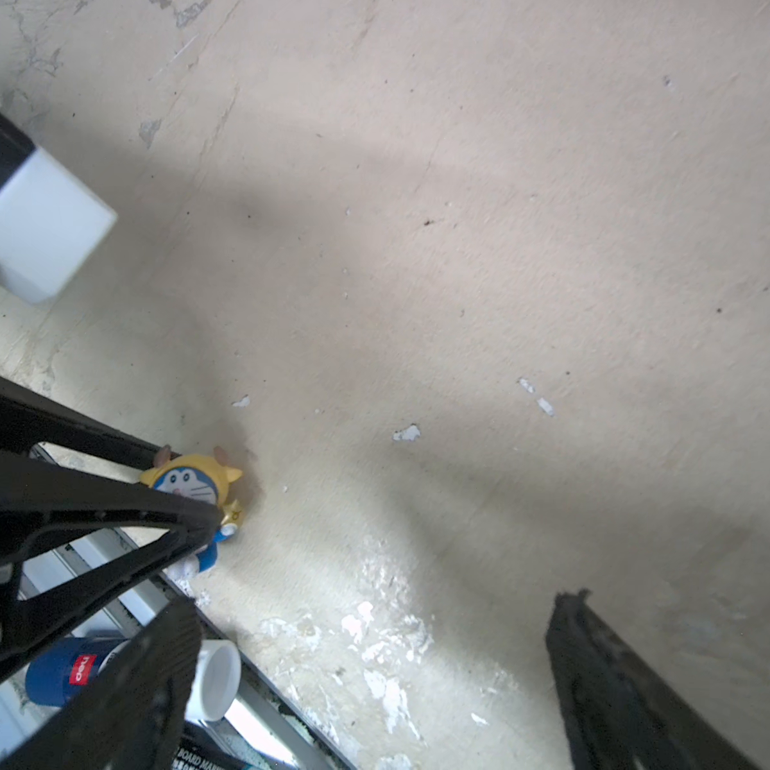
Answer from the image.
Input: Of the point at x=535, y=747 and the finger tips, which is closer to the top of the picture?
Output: the finger tips
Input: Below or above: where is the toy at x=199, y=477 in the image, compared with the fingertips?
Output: above
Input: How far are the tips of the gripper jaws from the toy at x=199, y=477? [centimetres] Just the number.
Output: 10.1
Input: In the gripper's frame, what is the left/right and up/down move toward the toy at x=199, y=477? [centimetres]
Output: left: 6.6 and down: 2.0
